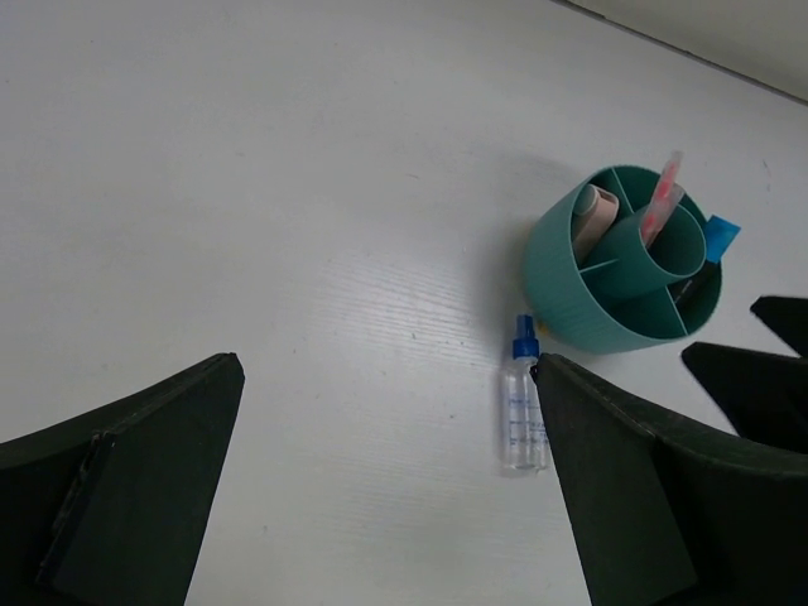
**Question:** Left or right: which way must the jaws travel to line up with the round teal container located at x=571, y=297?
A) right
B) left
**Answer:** A

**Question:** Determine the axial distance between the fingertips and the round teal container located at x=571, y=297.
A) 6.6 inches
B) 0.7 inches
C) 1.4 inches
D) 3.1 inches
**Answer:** A

